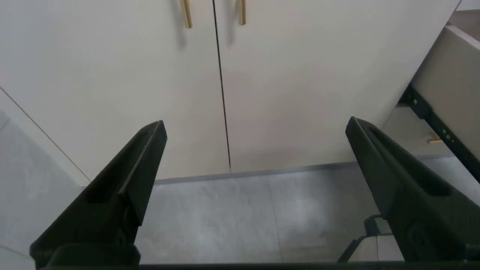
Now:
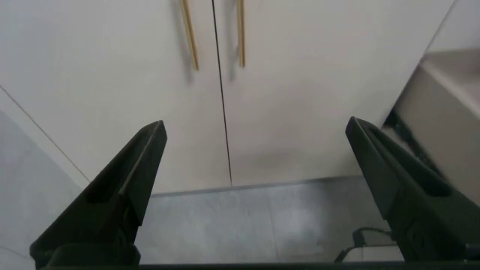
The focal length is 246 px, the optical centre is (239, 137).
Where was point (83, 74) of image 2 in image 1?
[56, 33]
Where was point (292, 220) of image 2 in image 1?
[295, 210]
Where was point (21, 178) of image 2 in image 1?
out of view
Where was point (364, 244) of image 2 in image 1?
[378, 232]
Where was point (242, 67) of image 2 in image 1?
[241, 25]
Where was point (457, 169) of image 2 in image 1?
out of view
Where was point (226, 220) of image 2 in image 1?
[224, 209]
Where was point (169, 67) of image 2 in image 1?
[157, 25]
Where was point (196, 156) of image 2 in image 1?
[190, 137]
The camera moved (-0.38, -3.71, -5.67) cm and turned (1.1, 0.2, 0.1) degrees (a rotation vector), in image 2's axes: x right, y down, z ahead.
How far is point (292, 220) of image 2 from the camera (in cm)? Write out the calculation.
Same point in image 1: (295, 210)
Lens distortion: small
Without the rotation = (295, 210) rotated by (-1.1, -0.2, -0.1) degrees = (295, 215)
Shift in y = 215 − 220 = -5 px, too small to triangulate
Depth ≈ 79.3 cm
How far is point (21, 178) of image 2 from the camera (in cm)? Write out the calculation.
Same point in image 1: out of view, so can't triangulate
Depth ≈ 50.6 cm
